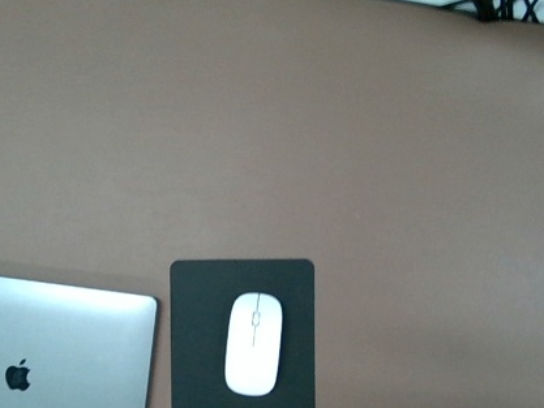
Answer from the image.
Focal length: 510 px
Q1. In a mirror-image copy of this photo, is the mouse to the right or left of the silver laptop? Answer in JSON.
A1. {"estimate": "left"}

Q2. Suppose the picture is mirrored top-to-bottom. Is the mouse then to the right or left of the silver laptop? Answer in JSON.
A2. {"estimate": "right"}

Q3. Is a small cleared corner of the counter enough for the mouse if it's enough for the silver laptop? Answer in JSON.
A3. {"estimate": "yes"}

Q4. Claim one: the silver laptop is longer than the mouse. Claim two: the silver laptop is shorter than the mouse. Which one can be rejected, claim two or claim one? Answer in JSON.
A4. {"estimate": "claim two"}

